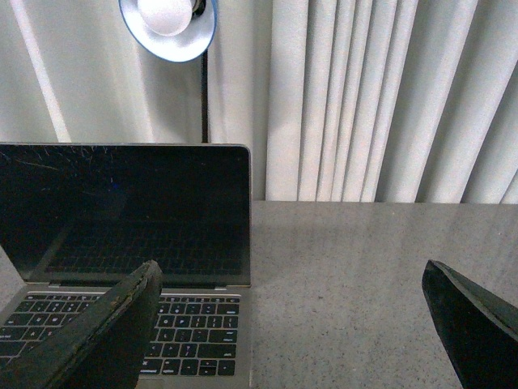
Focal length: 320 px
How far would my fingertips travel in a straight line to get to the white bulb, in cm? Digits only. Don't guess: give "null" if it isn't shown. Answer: 35.5
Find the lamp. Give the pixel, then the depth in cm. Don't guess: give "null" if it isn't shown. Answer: x=167, y=28, 35.9 cm
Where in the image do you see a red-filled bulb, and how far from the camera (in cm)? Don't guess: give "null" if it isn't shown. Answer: null
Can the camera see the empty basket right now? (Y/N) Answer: N
